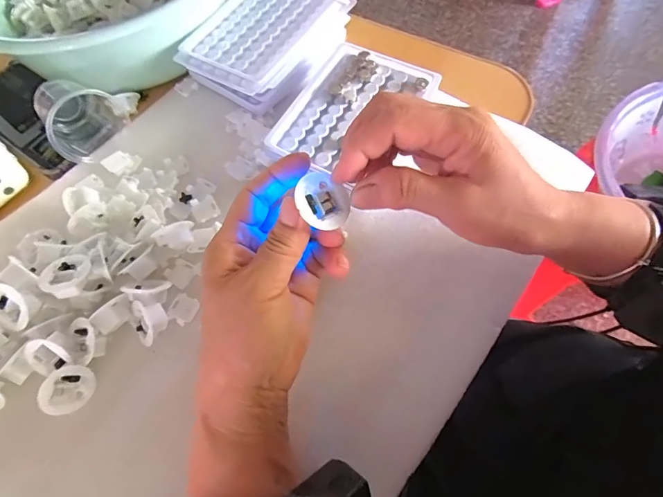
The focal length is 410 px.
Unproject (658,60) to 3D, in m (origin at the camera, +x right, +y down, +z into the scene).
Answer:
(1.067, -0.614, 1.347)

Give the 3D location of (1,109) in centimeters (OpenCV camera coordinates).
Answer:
(-37.3, -15.7, 46.5)

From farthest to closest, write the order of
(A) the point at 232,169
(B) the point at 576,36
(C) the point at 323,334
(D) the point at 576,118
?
(B) the point at 576,36 > (D) the point at 576,118 > (A) the point at 232,169 > (C) the point at 323,334

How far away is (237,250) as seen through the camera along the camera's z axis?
0.752 ft

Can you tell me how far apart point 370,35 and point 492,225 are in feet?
1.099

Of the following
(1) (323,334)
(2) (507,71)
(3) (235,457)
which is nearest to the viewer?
(3) (235,457)

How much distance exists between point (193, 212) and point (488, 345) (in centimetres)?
25.1

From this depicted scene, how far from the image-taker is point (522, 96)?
15.68 inches

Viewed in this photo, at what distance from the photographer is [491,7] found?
1517mm

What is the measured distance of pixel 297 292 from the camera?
0.249 metres

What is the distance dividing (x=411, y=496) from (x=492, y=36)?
1.543 metres

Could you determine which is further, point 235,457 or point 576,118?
point 576,118

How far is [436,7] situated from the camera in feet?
5.049

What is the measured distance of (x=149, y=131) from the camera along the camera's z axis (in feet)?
1.280

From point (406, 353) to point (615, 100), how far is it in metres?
1.395

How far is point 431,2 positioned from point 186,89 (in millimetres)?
1480

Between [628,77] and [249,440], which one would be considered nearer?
[249,440]

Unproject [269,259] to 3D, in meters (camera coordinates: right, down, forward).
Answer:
(-0.033, 0.006, 0.218)

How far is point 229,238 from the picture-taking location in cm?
23.0

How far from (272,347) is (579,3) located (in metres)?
1.809

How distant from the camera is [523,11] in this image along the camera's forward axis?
150.2 centimetres

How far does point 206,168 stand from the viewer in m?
0.363

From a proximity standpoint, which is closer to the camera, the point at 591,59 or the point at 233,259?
the point at 233,259
